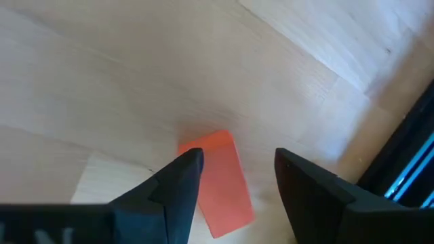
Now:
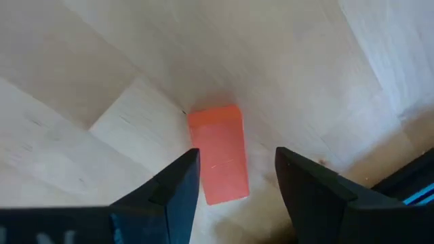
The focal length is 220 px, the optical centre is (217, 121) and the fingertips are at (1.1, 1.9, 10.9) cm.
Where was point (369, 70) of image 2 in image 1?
[316, 63]
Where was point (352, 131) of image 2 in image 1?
[327, 124]
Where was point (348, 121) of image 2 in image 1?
[320, 116]
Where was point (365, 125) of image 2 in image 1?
[337, 113]
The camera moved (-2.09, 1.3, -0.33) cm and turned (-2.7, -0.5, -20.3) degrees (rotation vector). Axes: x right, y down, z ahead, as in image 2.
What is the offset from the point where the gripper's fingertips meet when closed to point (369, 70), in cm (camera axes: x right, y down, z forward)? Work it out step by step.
Match in image 1: (316, 63)
Lens distortion: small
With the camera's turn undone = (316, 63) rotated by (2.7, 0.5, 20.3) degrees = (335, 91)
Parallax in x = 335 − 369 = -34 px
Pixels from centre = 335 − 217 = 118 px
Depth = (focal length × move right − pixels from centre × move ahead) ÷ parallax = (220 × (-2.09) − 118 × (-0.33)) ÷ (-34) = (-459.8 − (-38.94)) ÷ (-34) = -420.86 ÷ (-34) = 12.4 cm
Right of the camera = (x − centre x) × depth ÷ focal length = (369 − 217) × 12.4 ÷ 220 = 8.6 cm
Down from the camera = (y − centre y) × depth ÷ focal length = (70 − 121) × 12.4 ÷ 220 = -2.9 cm
From the fingertips = (right, down, depth) − fingertips = (8.6, -2.9, 12.4) − (1.1, 1.9, 10.9) = (7.5, -4.8, 1.5) cm
Between the fingers? no
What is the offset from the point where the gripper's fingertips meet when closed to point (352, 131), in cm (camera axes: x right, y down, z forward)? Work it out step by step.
Match in image 1: (327, 124)
Lens distortion: small
With the camera's turn undone = (327, 124) rotated by (2.7, 0.5, 20.3) degrees = (323, 152)
Parallax in x = 323 − 352 = -29 px
Pixels from centre = 323 − 217 = 106 px
Depth = (focal length × move right − pixels from centre × move ahead) ÷ parallax = (220 × (-2.09) − 106 × (-0.33)) ÷ (-29) = (-459.8 − (-34.98)) ÷ (-29) = -424.82 ÷ (-29) = 14.6 cm
Right of the camera = (x − centre x) × depth ÷ focal length = (352 − 217) × 14.6 ÷ 220 = 9.0 cm
Down from the camera = (y − centre y) × depth ÷ focal length = (131 − 121) × 14.6 ÷ 220 = 0.7 cm
From the fingertips = (right, down, depth) − fingertips = (9.0, 0.7, 14.6) − (1.1, 1.9, 10.9) = (7.9, -1.2, 3.7) cm
Between the fingers? no
